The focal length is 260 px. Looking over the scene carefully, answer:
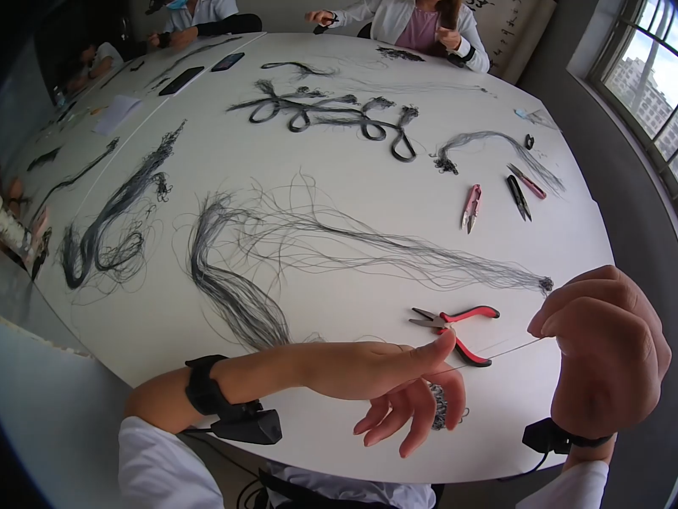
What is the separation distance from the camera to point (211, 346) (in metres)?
0.267

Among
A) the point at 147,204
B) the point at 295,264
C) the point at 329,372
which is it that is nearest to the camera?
the point at 329,372

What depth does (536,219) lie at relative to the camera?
372 mm

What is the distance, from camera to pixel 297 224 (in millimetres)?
340

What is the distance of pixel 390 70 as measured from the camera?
60.7 cm

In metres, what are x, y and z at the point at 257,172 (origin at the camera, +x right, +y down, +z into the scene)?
(-0.129, -0.128, 0.381)

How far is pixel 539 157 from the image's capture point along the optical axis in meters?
0.482

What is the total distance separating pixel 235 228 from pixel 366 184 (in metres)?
0.196

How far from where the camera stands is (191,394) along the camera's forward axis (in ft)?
0.547

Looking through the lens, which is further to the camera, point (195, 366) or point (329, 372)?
point (195, 366)

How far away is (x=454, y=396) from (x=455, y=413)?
0.013 meters

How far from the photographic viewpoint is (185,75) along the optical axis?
58.3cm

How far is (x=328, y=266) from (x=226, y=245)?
0.455ft

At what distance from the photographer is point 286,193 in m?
0.364

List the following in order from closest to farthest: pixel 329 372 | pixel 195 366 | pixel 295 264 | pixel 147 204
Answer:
pixel 329 372 < pixel 195 366 < pixel 295 264 < pixel 147 204

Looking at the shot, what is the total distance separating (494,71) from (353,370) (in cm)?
192.3

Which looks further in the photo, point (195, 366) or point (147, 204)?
point (147, 204)

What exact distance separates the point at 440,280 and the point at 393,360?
202 mm

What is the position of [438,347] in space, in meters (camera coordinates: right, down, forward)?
(0.058, 0.055, 0.139)

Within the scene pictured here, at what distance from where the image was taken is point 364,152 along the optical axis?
405 millimetres

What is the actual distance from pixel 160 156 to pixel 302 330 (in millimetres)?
428

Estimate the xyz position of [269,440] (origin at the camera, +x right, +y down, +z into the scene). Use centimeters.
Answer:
(-6.6, 16.3, 18.2)
